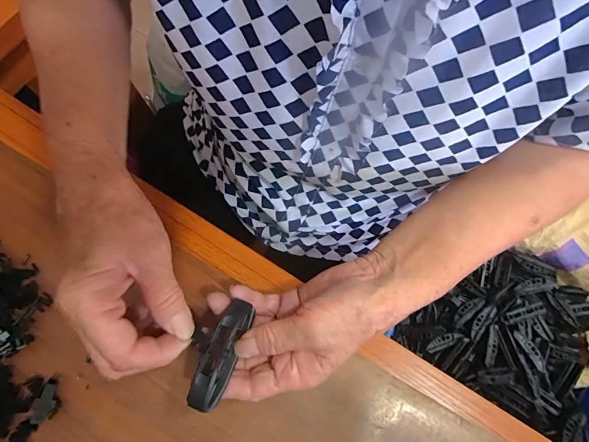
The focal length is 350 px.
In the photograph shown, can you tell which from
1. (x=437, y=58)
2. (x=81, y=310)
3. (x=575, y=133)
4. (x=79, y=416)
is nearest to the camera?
(x=81, y=310)

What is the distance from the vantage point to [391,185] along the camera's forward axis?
12.32 inches

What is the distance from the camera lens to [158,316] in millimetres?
208

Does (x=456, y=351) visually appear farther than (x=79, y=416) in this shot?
Yes

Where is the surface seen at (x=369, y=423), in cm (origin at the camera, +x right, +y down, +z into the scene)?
(5.8, 15.5, 26.7)

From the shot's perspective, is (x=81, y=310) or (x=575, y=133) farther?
(x=575, y=133)

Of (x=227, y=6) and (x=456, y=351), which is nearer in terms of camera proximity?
(x=227, y=6)

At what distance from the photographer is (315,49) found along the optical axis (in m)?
0.219

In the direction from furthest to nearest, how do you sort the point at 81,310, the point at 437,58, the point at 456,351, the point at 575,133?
the point at 456,351 → the point at 575,133 → the point at 437,58 → the point at 81,310

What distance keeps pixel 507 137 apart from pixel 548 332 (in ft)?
1.712

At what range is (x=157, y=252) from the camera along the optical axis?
204 mm

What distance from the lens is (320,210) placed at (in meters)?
0.361

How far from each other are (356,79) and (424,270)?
0.442 ft

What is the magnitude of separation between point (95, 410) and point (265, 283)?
6.41 inches

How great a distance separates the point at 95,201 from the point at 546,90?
266 mm

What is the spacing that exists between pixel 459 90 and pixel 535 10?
2.01 inches

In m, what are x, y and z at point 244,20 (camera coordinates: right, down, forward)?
(-0.031, -0.125, 0.217)

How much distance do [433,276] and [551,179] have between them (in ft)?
0.390

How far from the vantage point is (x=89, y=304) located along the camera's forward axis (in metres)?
0.178

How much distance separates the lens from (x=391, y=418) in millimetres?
269

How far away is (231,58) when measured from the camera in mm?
242

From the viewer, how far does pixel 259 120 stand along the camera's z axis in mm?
276

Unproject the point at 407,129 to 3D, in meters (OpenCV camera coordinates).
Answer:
(0.080, -0.064, 0.245)
